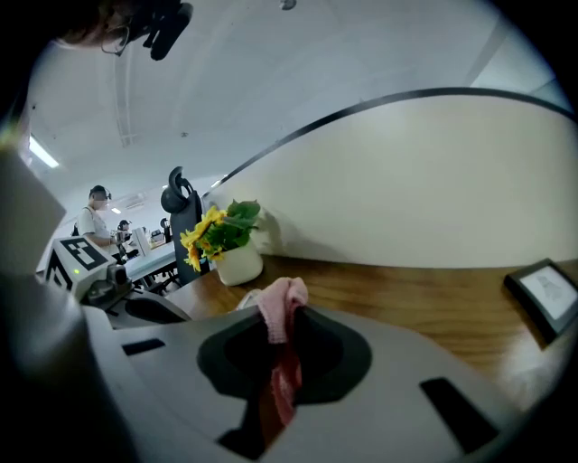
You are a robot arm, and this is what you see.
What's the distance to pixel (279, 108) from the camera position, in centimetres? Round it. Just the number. 285
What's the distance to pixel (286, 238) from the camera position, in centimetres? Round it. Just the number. 34
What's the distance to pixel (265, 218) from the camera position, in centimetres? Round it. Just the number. 37
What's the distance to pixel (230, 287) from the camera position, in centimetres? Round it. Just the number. 28
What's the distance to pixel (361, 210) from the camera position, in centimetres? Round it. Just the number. 21
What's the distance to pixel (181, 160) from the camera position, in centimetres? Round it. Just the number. 277
